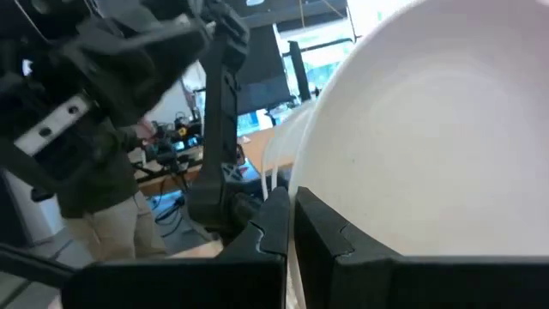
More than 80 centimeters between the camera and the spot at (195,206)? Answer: no
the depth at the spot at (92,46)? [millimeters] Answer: 161
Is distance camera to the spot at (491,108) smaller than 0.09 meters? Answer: no
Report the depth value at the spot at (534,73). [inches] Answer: 5.5
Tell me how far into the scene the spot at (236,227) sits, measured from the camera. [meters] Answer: 0.380
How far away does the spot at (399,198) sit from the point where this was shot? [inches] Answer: 5.3
